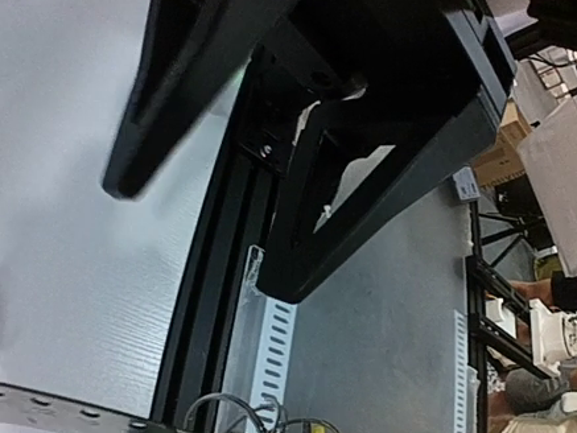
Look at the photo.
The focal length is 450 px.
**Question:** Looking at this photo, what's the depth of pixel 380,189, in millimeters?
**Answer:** 114 millimeters

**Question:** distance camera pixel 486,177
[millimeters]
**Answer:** 3020 millimeters

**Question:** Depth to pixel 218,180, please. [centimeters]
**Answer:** 43.6 centimeters

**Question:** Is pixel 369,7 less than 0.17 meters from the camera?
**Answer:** yes

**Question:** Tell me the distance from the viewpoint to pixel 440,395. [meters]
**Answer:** 0.578 meters

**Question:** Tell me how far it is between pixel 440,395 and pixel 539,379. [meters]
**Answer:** 0.452 meters

